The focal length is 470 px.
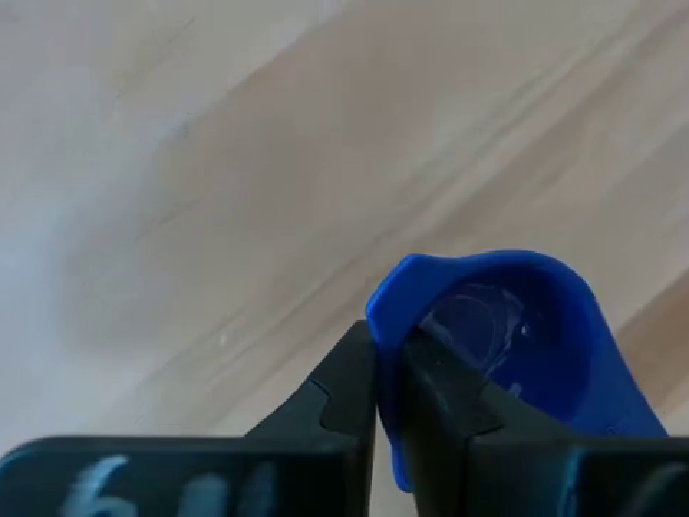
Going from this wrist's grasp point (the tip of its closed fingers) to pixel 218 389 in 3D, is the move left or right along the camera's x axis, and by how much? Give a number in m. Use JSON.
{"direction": "left", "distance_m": 0.046}

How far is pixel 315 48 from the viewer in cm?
12.3

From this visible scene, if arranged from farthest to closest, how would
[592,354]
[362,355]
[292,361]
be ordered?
1. [292,361]
2. [592,354]
3. [362,355]

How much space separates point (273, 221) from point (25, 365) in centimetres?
7.5

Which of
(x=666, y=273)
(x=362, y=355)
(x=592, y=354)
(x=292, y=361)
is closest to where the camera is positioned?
(x=362, y=355)

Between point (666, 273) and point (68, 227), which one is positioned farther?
point (666, 273)

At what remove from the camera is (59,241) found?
11.8 cm

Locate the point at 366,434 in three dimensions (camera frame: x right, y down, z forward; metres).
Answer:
(0.003, 0.023, 0.061)

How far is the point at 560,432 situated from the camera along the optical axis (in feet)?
0.195

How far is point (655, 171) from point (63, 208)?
0.583ft

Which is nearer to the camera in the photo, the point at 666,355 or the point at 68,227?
the point at 68,227

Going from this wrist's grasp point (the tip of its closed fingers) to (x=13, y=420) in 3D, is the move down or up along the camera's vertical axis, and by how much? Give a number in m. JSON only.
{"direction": "down", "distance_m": 0.023}

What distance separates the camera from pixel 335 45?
0.124 meters

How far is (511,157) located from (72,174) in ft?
0.399

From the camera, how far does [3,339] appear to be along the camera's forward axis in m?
0.119

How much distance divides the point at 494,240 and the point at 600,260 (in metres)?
0.040

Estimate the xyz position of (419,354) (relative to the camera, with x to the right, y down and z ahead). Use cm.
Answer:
(1.4, 1.8, 8.6)

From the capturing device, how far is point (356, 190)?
5.19 inches

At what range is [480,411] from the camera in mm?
64

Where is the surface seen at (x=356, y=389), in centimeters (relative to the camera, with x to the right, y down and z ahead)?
(0.2, 2.0, 7.1)

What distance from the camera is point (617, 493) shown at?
36 millimetres

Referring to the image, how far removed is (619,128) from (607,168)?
0.042 ft

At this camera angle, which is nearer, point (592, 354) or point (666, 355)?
point (592, 354)

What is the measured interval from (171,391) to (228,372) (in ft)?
0.054

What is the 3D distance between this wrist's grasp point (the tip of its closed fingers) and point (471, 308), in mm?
22

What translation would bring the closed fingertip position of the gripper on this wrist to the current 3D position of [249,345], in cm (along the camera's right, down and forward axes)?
(-3.7, 0.5, 2.3)

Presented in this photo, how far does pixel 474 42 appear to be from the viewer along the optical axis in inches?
5.20
